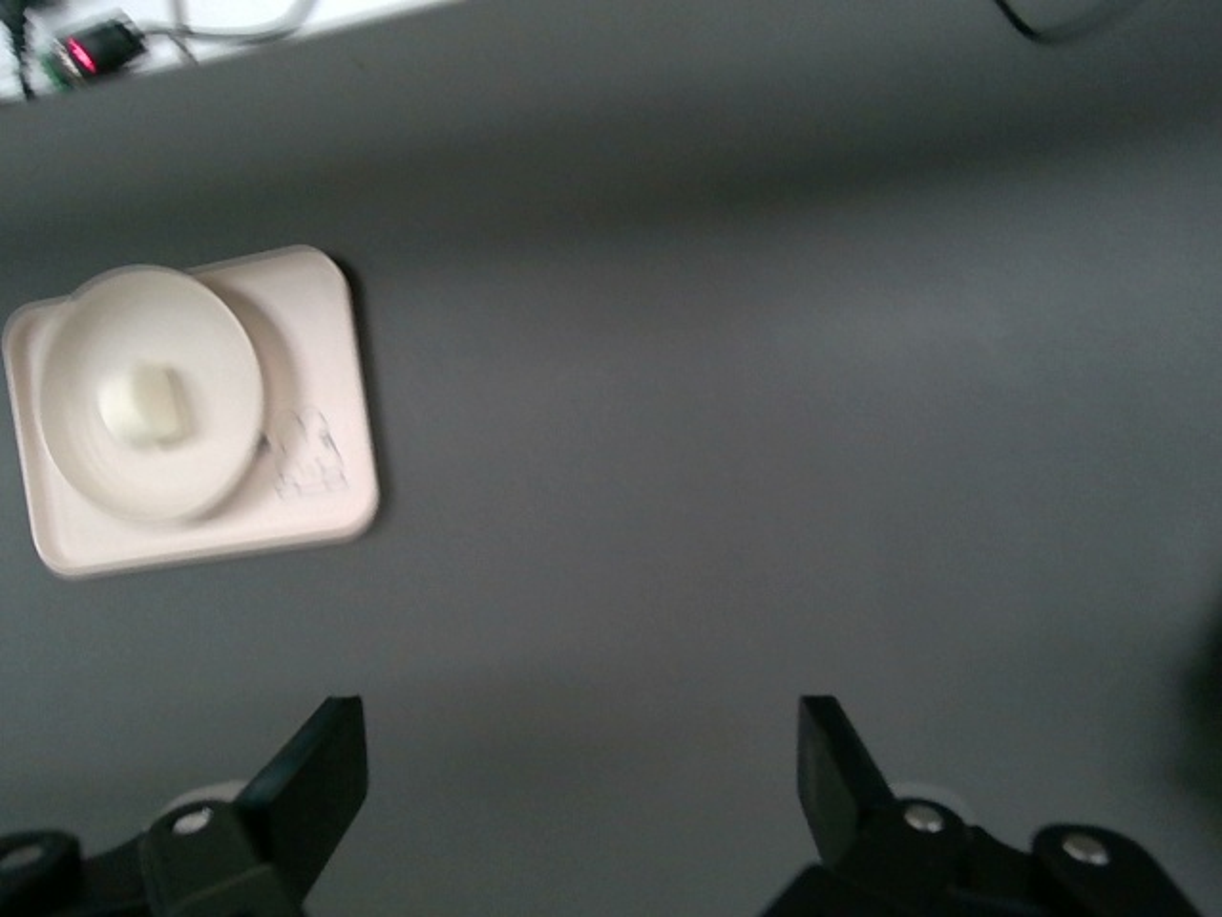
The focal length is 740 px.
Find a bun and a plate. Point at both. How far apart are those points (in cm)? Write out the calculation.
Bun: at (149, 405), depth: about 59.5 cm
Plate: at (86, 365), depth: about 60.2 cm
Offset in the image plane: about 6.6 cm
Depth offset = 60.2 - 59.5 = 0.7 cm
Distance = sqrt(offset in the image plane^2 + depth offset^2) = sqrt(6.6^2 + 0.7^2) = 6.6 cm
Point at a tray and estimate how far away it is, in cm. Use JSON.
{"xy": [316, 383], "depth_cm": 57.5}
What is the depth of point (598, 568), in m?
0.548
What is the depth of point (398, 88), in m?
0.562
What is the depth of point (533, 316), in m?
0.550
